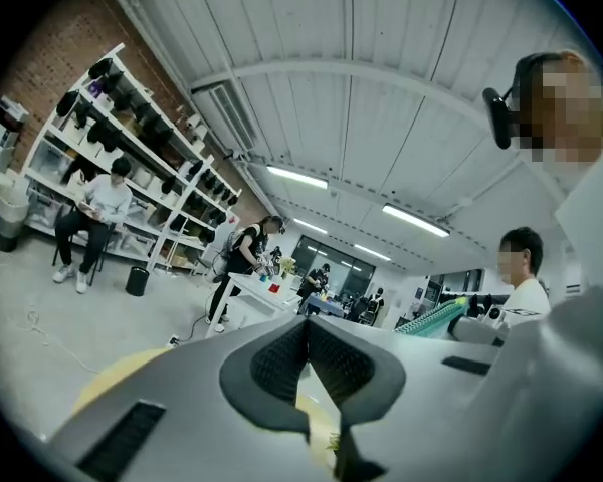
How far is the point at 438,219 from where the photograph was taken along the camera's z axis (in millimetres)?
2173

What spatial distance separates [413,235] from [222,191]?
4225 millimetres

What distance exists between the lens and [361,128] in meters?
1.555

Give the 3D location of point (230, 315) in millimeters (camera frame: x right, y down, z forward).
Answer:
(-1086, 1142, 2066)

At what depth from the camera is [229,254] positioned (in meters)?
1.743

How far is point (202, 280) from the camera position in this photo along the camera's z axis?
8.957 ft

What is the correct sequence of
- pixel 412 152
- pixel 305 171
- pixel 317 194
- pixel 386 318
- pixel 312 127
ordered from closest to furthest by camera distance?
1. pixel 412 152
2. pixel 312 127
3. pixel 305 171
4. pixel 317 194
5. pixel 386 318

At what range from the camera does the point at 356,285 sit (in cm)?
477.0

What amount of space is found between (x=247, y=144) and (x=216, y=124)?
674mm

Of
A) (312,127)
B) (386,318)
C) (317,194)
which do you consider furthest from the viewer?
(386,318)

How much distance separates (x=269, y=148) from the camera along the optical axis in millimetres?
2755

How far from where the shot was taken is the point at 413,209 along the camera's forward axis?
2381 mm

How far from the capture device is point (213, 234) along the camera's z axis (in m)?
2.783

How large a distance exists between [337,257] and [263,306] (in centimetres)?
391.8

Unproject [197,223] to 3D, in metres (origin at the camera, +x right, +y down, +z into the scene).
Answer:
(-1.908, -0.325, 2.478)

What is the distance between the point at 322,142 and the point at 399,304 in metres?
5.294

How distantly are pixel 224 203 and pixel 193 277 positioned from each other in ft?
5.357

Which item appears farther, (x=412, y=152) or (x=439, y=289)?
(x=439, y=289)

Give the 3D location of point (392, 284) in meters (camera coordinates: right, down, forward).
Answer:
(3.158, 1.526, 4.682)

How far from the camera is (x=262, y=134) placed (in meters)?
2.416

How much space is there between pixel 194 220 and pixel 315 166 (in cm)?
240.9

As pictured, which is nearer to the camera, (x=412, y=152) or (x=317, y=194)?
(x=412, y=152)

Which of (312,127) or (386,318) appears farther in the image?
(386,318)
